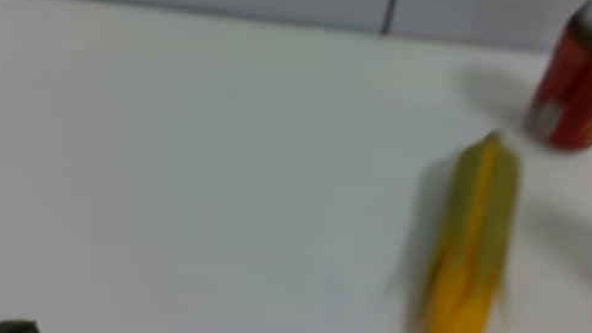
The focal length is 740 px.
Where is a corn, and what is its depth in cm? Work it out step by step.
Position in the image: (466, 275)
Endpoints: (438, 245), (505, 261)
Size in the image = sqrt((505 - 438)**2 + (261 - 245)**2) = 69 px
Real size ~ 3.9 cm
Distance from the camera = focal length * real size / size in the image = 740 * 3.9 / 69 = 41.8 cm
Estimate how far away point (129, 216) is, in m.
0.454
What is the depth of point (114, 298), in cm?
41.0
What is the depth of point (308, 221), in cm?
47.2
